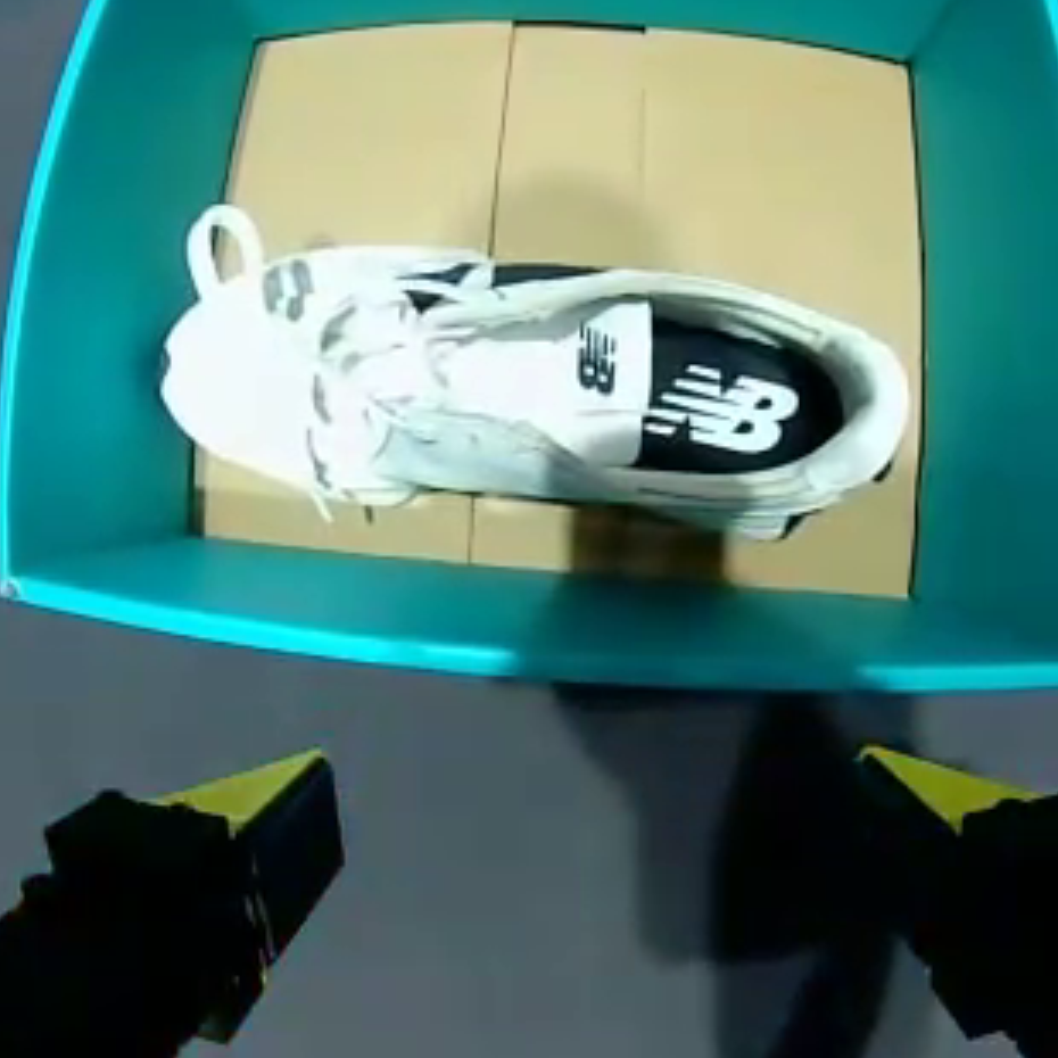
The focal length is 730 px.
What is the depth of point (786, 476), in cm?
22.2
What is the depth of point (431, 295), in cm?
23.4
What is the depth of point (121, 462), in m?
0.256
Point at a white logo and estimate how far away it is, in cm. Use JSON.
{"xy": [735, 418], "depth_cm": 27.3}
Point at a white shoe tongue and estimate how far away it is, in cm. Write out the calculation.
Location: (568, 377)
Endpoints: (445, 383), (650, 383)
Apparent size = 650 - 445 = 205 px
Real size ≈ 6.6 cm
Distance = focal length × real size / apparent size = 730 × 6.6 / 205 = 23.5 cm
